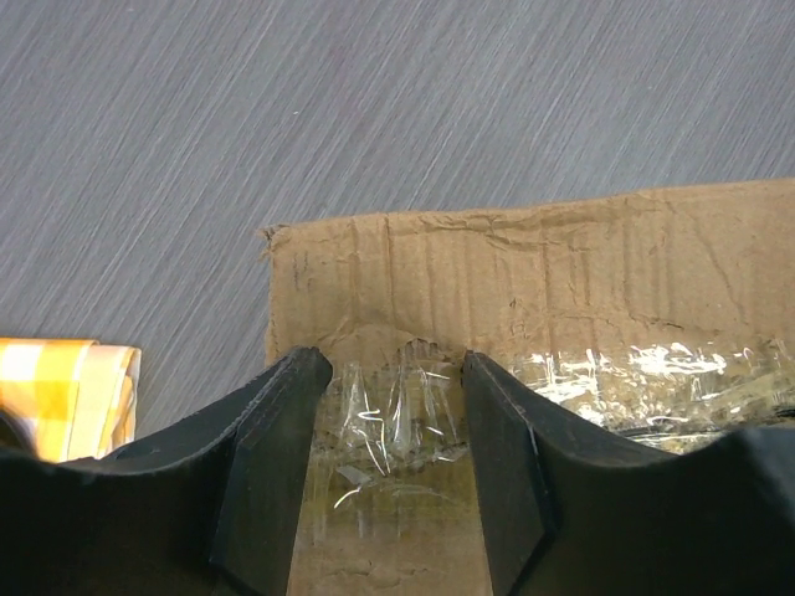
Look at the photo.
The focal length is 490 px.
[request] how far till the fingertips are even with the box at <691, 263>
[reply] 17 millimetres
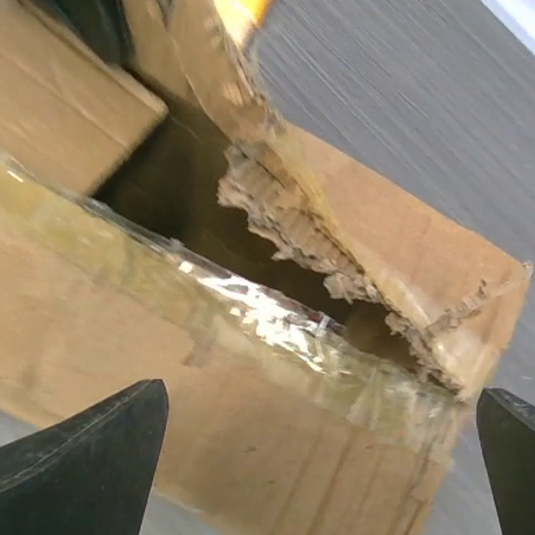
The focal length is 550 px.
[request] how far till the fingertips are even with the box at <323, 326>
[reply] 51 millimetres
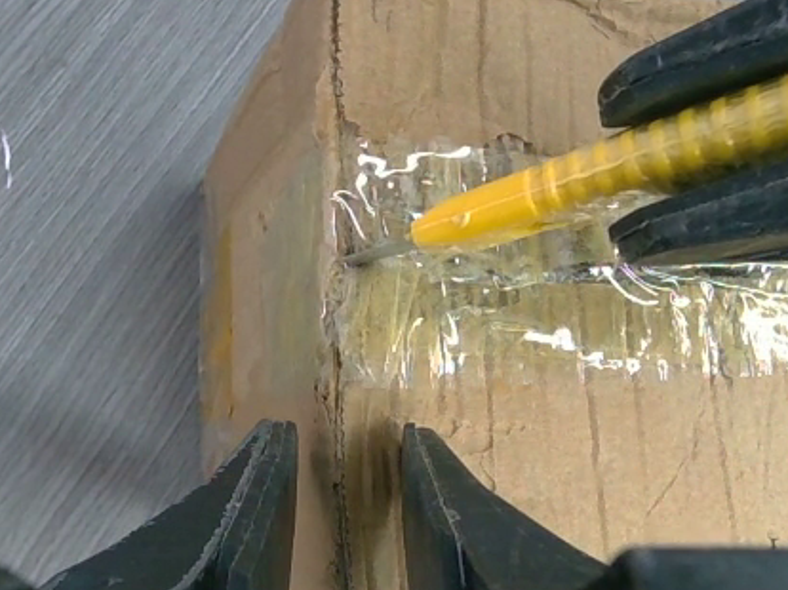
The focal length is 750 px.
[request] how far till the fingertips are even with the box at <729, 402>
[reply] 21 millimetres
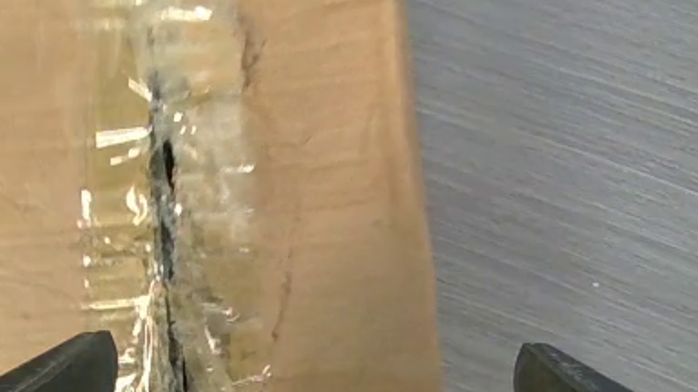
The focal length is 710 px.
[request] how far till the fingertips are even with the box at <165, 156>
[reply] 78 millimetres
